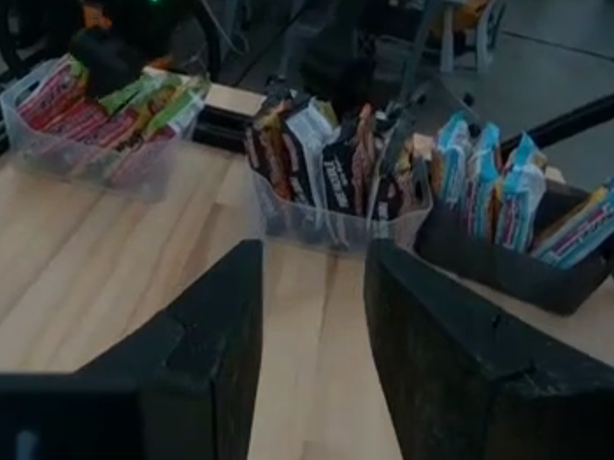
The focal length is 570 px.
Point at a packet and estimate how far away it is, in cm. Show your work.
Location: (521, 185)
Edges: (500, 188), (541, 198)
Size in pixels = √((541 − 500)² + (198 − 188)²) = 42 px
Physical size ≈ 4.2 cm
Depth = focal length × physical size / size in pixels = 570 × 4.2 / 42 = 57.0 cm
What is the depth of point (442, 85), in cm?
316.4
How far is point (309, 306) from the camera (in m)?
0.536
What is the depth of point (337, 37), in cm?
64.3
